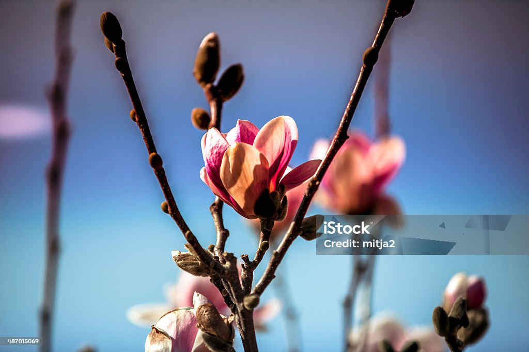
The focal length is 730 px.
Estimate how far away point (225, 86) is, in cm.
40.2
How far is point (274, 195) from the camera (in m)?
0.361
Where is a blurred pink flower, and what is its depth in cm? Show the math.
Pixel: (186, 300)
Edge pixels: (129, 308), (280, 303)
Span in the image = sqrt((280 - 129)^2 + (308 - 303)^2) = 151 px
True span ≈ 9.9 cm
Depth = focal length * true span / span in the image = 730 * 9.9 / 151 = 47.9 cm
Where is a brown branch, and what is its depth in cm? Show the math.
Pixel: (150, 141)
Edge pixels: (104, 15), (220, 275)
Span in the image = sqrt((220 - 104)^2 + (275 - 15)^2) = 285 px
True span ≈ 12.9 cm
Depth = focal length * true span / span in the image = 730 * 12.9 / 285 = 33.0 cm
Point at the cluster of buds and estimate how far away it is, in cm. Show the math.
Pixel: (210, 76)
Edge pixels: (206, 129), (216, 34)
Span in the image = sqrt((216 - 206)^2 + (129 - 34)^2) = 96 px
True span ≈ 5.1 cm
Depth = focal length * true span / span in the image = 730 * 5.1 / 96 = 38.8 cm
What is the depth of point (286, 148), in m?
0.369
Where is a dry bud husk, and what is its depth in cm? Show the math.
Pixel: (207, 60)
Edge pixels: (202, 86), (213, 33)
Span in the image = sqrt((213 - 202)^2 + (86 - 33)^2) = 54 px
True span ≈ 2.9 cm
Depth = focal length * true span / span in the image = 730 * 2.9 / 54 = 39.2 cm
